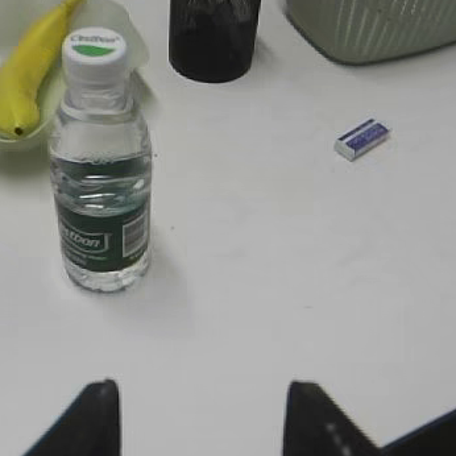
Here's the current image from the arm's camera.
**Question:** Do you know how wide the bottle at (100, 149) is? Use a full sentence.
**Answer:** The bottle at (100, 149) measures 0.054 meters across.

